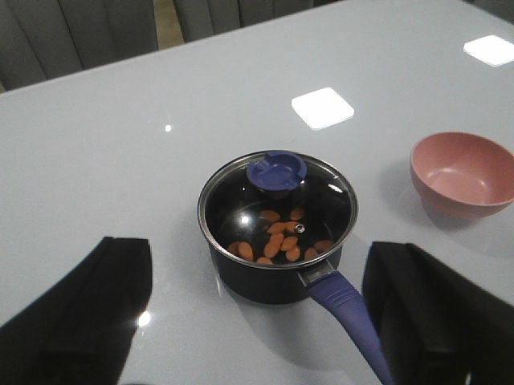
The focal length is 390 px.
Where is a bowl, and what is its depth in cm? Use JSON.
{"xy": [461, 170], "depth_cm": 53.4}
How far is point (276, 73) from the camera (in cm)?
77.1
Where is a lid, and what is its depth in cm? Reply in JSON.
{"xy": [290, 220], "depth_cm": 50.1}
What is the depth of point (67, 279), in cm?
8.6
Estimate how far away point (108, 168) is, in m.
0.602
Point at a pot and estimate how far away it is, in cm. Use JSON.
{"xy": [287, 238], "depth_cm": 47.9}
